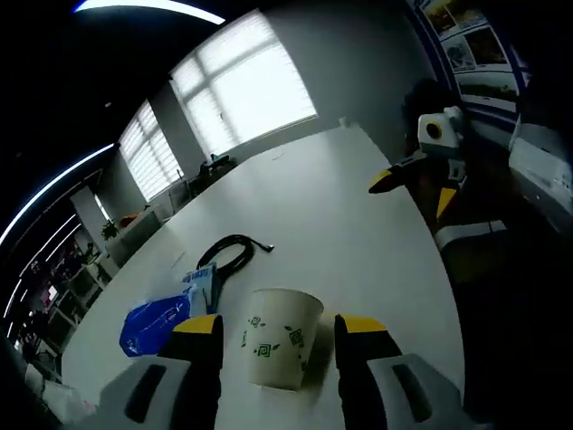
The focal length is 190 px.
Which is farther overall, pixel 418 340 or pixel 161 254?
pixel 161 254

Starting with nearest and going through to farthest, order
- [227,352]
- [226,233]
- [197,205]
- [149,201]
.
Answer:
[227,352]
[226,233]
[197,205]
[149,201]

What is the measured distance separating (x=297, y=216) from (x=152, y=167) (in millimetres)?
4115

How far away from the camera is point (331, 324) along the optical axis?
177 millimetres

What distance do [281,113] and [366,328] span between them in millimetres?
2522

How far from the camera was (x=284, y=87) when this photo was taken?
2000mm

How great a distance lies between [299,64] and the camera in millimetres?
1739

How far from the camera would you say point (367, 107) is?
178.4 cm

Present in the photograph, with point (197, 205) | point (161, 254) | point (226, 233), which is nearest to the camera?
point (226, 233)

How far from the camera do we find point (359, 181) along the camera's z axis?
0.446 metres

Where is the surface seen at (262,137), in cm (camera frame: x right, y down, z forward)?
(-32.0, -103.2, 238.2)

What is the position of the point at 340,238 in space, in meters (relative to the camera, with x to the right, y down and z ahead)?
(0.087, 0.037, 0.297)

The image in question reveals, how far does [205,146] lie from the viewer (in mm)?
2734

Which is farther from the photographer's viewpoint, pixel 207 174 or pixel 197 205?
pixel 207 174

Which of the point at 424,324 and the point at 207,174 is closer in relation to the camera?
the point at 424,324

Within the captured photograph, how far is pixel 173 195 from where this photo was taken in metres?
2.229

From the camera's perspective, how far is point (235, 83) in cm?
211.2

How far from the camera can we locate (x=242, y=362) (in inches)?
6.58

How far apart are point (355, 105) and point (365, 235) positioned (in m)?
2.111

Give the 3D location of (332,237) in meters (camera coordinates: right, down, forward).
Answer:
(0.076, 0.037, 0.308)

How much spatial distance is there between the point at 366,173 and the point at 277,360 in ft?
1.566

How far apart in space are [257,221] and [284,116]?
215.1 centimetres

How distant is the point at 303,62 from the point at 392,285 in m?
2.411
